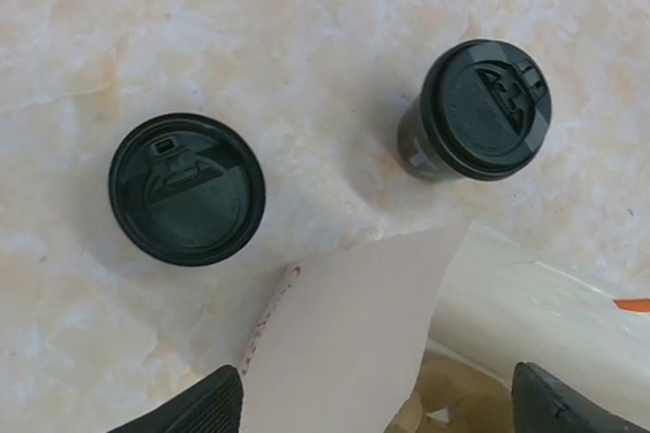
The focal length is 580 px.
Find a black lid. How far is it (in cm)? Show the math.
Position in the image: (188, 181)
Opposite edges: (109, 190), (264, 190)
Span in pixels = 264 - 109 = 155 px
Actual span: about 9.2 cm
Depth = focal length * actual span / span in pixels = 580 * 9.2 / 155 = 34.4 cm
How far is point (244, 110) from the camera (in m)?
0.418
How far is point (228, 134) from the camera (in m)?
0.359
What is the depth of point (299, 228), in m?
0.431
